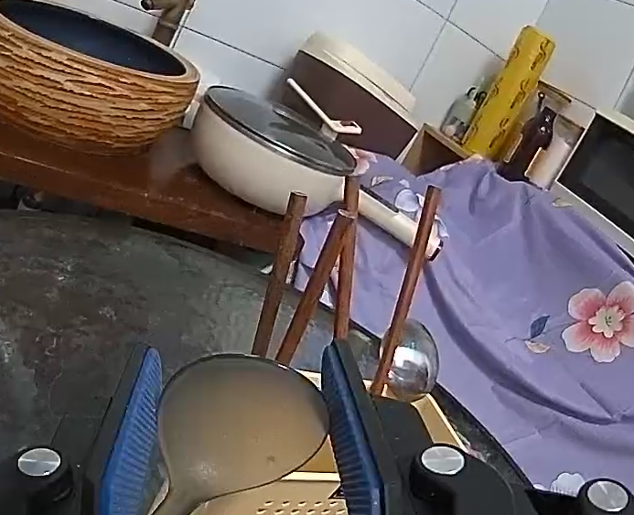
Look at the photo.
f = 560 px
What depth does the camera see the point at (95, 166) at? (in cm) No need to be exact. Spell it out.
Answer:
seventy-four centimetres
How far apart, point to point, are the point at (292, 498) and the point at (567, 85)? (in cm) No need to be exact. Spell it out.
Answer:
one hundred forty centimetres
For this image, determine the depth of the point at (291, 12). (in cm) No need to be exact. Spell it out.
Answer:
one hundred sixteen centimetres
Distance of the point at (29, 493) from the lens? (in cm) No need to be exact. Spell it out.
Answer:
seven centimetres
